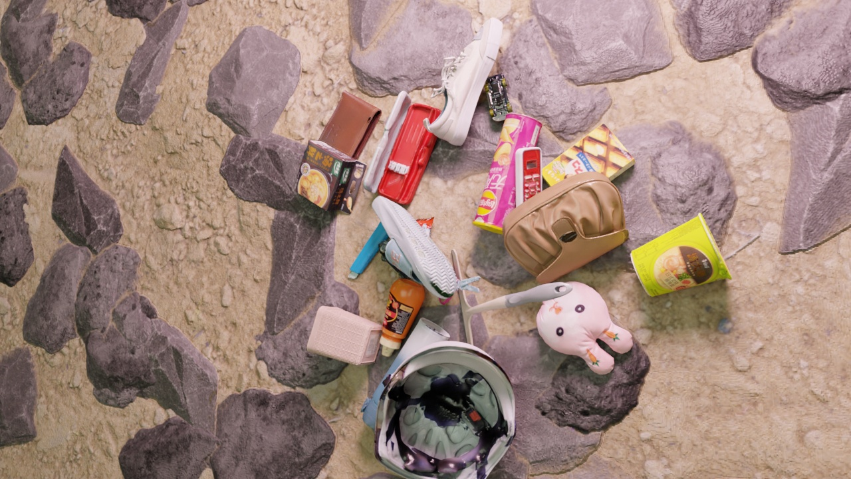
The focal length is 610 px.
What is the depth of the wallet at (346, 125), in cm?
126.5
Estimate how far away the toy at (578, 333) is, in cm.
102.4
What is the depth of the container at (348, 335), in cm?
116.3
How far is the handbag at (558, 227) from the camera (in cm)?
101.9
